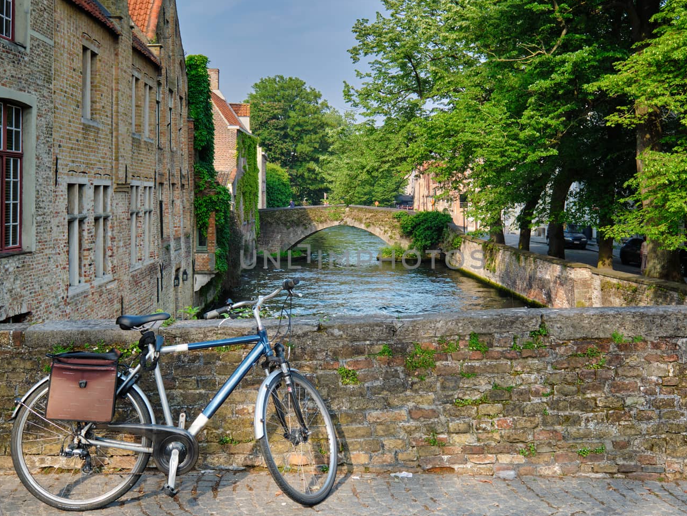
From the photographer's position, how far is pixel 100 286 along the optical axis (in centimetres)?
1422

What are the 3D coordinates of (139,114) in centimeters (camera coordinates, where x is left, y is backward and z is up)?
(509, -1759, 358)

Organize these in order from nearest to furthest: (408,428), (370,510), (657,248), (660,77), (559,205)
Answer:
(370,510)
(408,428)
(660,77)
(657,248)
(559,205)

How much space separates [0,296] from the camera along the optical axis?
31.3 feet

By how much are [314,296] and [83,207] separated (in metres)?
16.4

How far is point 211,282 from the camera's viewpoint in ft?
88.8

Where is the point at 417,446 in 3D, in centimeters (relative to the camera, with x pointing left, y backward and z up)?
(-50, -469, -127)

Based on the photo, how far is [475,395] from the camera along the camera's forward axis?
4746mm

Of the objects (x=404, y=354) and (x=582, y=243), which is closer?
(x=404, y=354)

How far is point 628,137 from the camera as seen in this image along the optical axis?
18342 mm

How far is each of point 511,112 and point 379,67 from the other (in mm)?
14167

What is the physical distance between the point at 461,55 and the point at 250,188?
46.4 ft

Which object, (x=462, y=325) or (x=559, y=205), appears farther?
(x=559, y=205)

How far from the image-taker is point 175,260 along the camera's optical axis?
70.9 ft

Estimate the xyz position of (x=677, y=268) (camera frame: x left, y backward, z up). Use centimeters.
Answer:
(-760, -1569, -24)

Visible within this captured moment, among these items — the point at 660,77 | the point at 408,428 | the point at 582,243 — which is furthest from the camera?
the point at 582,243

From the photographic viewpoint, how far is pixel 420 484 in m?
4.45

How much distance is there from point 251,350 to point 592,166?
17.9m

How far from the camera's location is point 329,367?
15.4ft

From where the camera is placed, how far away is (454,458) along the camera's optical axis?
470 centimetres

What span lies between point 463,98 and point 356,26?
12.6 metres

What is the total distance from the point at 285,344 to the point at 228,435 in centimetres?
69

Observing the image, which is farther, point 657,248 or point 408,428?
point 657,248
